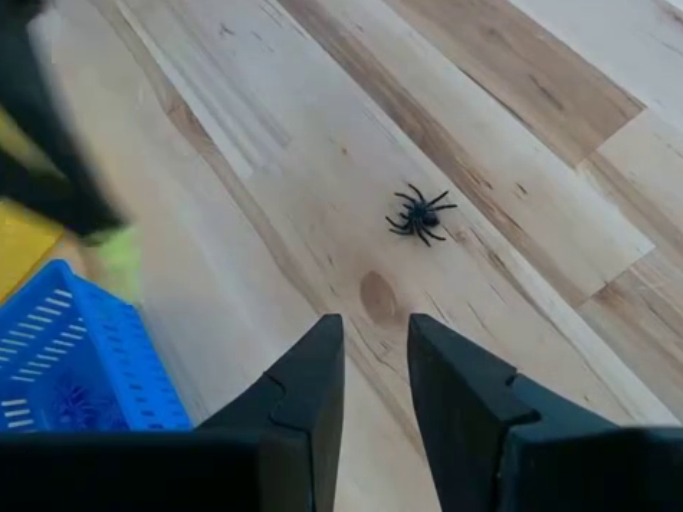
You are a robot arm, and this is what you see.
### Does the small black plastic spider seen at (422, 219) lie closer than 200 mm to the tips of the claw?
yes

